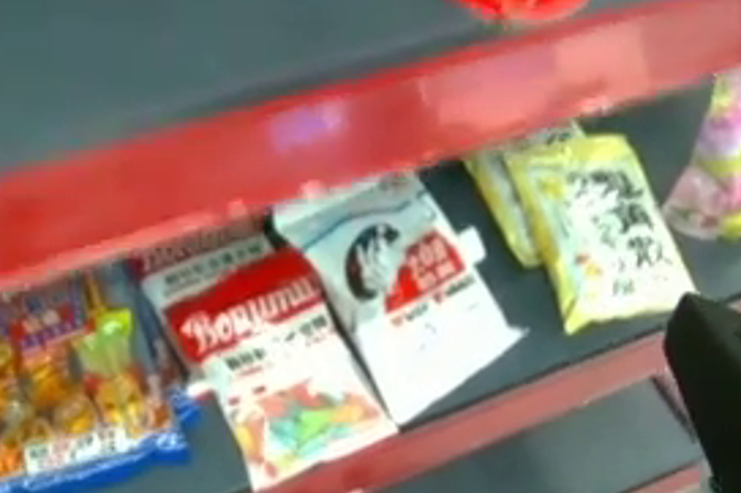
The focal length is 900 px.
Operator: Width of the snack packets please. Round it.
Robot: around 11 cm
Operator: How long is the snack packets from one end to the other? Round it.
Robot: around 16 cm
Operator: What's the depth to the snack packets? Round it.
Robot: around 70 cm
